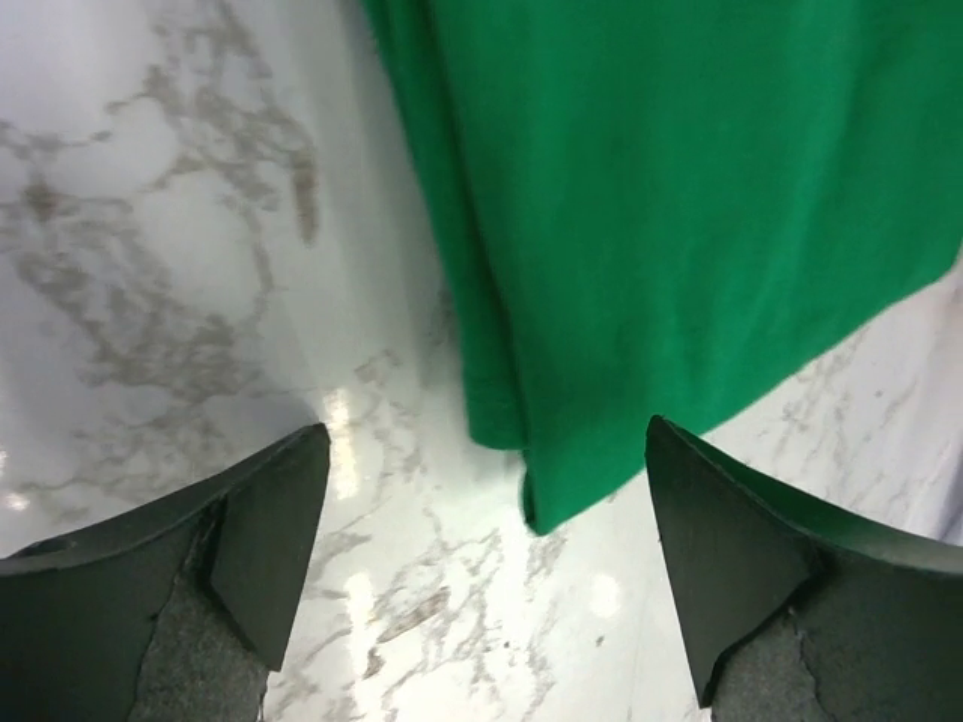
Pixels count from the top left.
Question: How big is the sideways gap from the hand to the green cloth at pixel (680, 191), and which way?
Answer: right by 2.2 inches

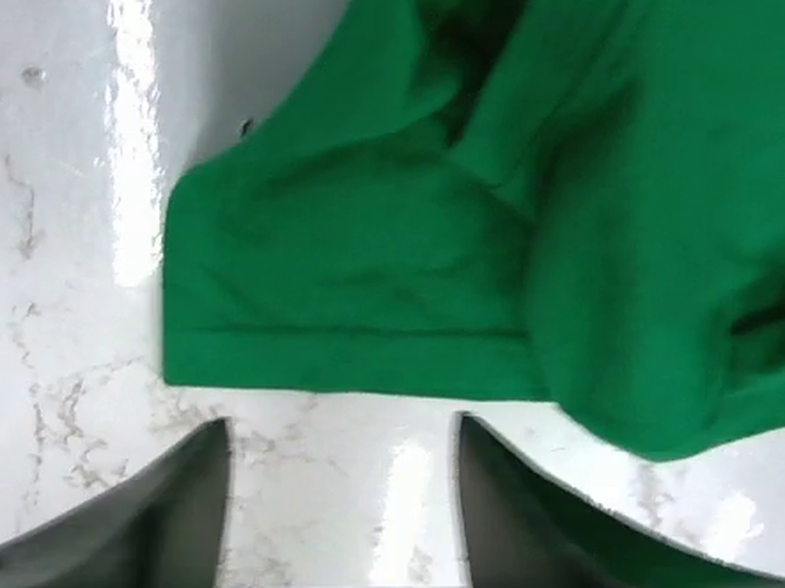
Question: How big is the sideways gap from the hand to the green t-shirt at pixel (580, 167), and which way?
Answer: right by 2.3 inches

